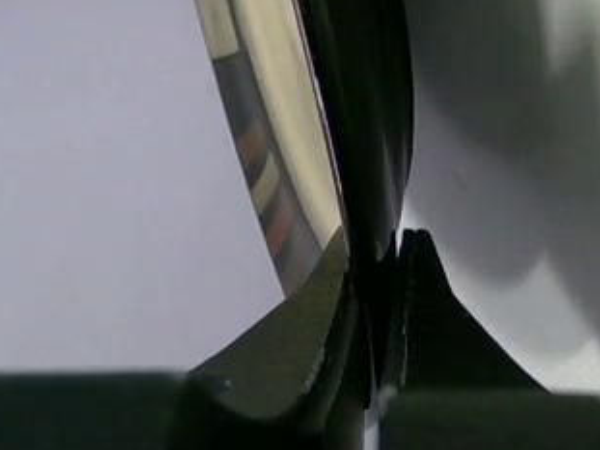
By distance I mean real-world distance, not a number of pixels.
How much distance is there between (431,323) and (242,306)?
314 mm

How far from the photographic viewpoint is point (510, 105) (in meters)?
0.128

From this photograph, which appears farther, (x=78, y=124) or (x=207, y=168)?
(x=78, y=124)

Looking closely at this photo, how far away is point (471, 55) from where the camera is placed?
0.451ft

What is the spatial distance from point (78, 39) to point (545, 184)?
1.485ft

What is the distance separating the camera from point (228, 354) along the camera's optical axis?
9.0 centimetres

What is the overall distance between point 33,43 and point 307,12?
0.471 metres

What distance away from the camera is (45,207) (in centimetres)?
46.5

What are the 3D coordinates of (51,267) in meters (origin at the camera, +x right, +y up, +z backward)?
(-0.135, -0.022, -0.444)

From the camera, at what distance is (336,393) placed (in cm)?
7.4

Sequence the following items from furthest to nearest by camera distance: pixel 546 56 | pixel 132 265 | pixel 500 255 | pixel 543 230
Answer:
pixel 132 265 > pixel 500 255 > pixel 543 230 > pixel 546 56

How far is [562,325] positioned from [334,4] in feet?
0.277

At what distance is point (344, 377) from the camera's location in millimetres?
80

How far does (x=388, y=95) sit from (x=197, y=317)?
30.2 cm

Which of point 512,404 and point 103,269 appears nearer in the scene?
point 512,404

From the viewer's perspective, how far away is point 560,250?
13.3cm

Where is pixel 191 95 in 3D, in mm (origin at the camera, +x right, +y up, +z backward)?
(-66, 81, -480)

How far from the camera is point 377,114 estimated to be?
0.114 meters

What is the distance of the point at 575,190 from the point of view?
0.380 ft

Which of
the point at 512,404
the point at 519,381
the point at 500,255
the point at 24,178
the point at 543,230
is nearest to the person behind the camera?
the point at 512,404

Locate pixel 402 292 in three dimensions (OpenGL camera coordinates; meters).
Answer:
(0.015, -0.010, -0.109)

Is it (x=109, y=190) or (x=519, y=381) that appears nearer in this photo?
(x=519, y=381)

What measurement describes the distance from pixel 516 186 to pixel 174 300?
0.299 metres
